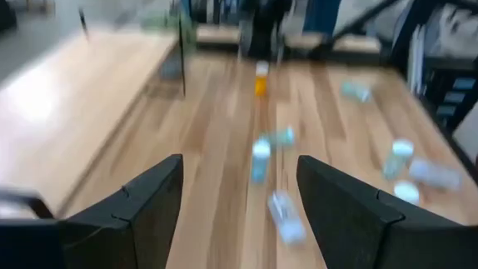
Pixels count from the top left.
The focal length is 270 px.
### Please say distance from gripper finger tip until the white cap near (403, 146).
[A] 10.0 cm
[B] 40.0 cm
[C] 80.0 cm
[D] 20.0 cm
B

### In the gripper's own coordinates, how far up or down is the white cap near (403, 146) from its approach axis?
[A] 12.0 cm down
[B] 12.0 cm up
A

